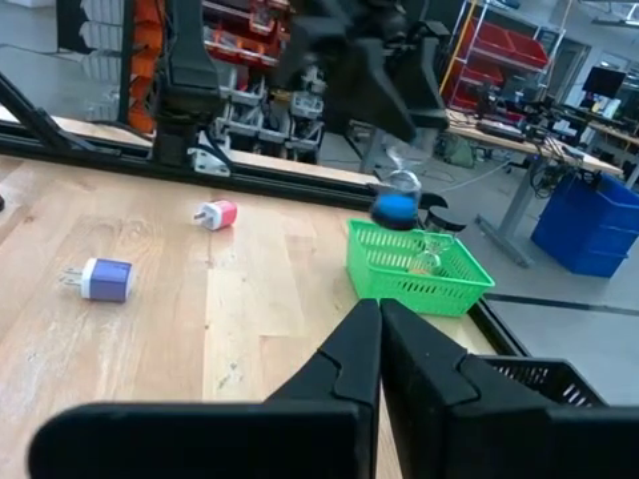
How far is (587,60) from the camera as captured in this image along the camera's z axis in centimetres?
462.9

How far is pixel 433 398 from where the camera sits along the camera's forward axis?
63 millimetres

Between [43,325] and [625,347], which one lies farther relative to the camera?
[625,347]

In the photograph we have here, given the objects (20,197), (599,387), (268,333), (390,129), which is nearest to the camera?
(390,129)

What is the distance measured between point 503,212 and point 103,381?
3.848 metres

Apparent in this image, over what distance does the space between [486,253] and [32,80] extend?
11.113ft

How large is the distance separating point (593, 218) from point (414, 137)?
118.89 inches

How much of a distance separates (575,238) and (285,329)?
121.67 inches

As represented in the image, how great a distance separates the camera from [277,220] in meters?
0.598

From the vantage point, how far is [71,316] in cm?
35.3

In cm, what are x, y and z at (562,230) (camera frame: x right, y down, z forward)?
(175.0, -6.2, 302.2)

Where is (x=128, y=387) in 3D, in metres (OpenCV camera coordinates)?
(-0.136, 0.106, 0.308)

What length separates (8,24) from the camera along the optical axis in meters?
4.172

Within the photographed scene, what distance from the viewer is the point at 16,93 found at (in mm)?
540

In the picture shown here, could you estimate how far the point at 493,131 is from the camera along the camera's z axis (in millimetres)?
2521

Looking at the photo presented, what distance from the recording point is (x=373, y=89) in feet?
1.023

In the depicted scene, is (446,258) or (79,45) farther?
(79,45)
